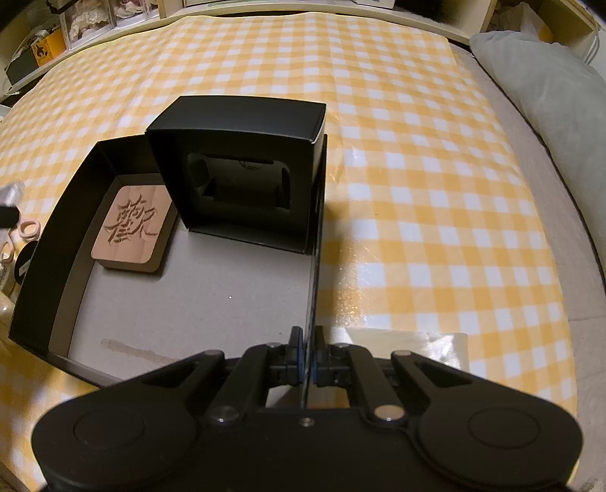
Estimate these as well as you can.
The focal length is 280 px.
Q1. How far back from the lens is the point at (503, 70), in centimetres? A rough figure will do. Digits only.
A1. 33

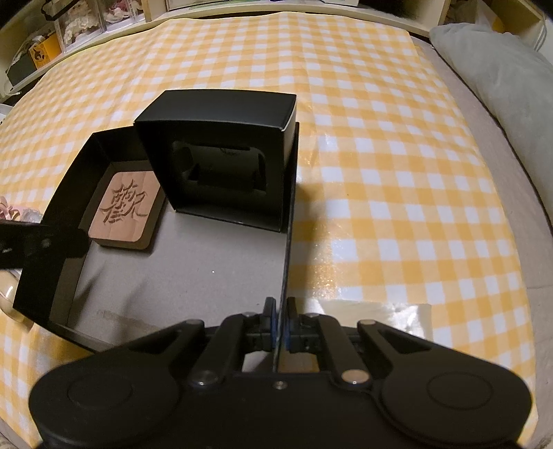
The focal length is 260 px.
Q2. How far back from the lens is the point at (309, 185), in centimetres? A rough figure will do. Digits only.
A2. 23

